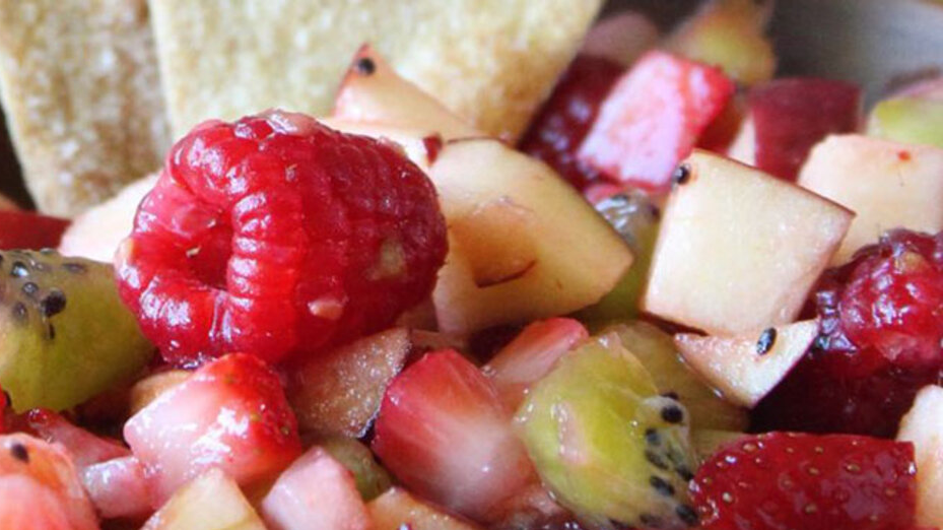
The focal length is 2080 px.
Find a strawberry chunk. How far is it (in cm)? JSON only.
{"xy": [810, 503], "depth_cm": 13.6}
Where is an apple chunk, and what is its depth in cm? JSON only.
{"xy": [739, 248], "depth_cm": 15.3}
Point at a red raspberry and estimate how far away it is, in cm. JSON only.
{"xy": [279, 240], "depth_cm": 13.9}
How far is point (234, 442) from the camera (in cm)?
13.6
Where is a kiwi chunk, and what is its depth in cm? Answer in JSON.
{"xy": [610, 442], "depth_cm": 13.8}
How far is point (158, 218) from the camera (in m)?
0.145
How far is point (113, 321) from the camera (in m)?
0.152
